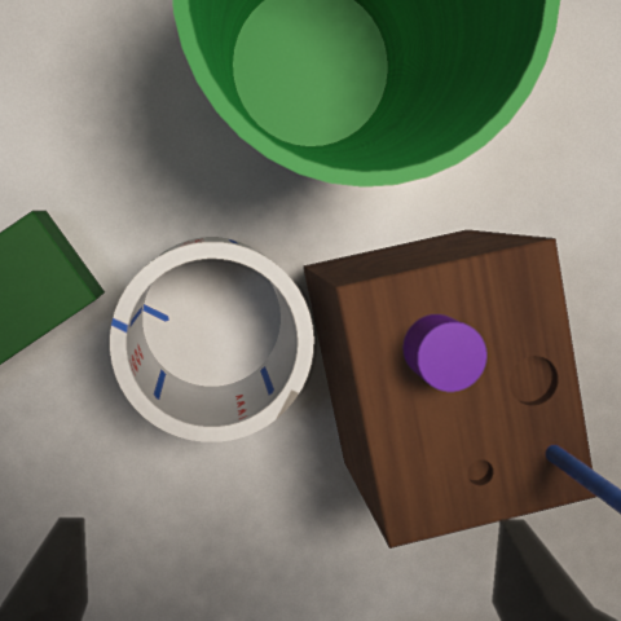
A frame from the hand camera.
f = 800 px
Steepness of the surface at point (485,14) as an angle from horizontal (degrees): 83°
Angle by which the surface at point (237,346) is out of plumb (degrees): 90°
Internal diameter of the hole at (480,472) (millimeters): 7 mm
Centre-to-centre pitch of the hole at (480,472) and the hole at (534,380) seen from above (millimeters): 27 mm
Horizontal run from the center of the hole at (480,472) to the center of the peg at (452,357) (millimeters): 35 mm
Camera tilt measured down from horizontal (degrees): 79°
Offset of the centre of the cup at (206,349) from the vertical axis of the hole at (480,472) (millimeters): 74 mm
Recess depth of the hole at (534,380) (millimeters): 4 mm
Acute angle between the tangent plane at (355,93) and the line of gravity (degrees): 90°
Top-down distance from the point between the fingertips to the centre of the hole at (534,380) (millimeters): 69 mm
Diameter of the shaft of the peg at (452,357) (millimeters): 16 mm
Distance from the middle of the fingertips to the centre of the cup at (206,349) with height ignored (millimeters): 25 mm
